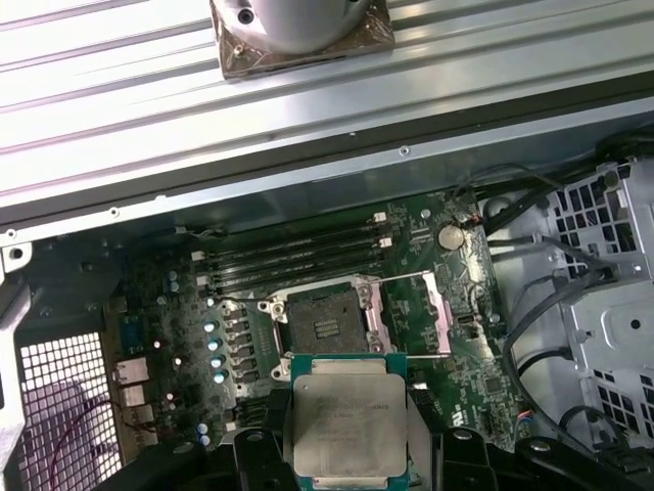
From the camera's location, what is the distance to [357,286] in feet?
1.068

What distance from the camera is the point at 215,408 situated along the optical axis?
12.80 inches

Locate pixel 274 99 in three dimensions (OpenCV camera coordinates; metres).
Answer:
(-0.045, -0.134, 0.361)

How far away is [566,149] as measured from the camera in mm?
286

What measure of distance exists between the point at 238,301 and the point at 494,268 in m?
0.215

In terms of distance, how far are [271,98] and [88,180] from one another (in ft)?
0.577

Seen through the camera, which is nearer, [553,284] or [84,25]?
[553,284]

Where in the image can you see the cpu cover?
(440, 315)

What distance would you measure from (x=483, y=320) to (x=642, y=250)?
0.118 meters

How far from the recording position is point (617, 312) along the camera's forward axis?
24.5cm

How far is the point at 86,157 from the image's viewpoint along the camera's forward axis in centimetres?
35.5

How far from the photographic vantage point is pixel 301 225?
0.334m

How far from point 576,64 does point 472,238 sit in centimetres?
17.8

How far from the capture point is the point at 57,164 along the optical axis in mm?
354

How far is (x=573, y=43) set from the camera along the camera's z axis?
34.8 centimetres

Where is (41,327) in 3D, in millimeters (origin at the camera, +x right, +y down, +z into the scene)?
(-168, 46, 238)

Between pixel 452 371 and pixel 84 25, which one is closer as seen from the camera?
pixel 452 371
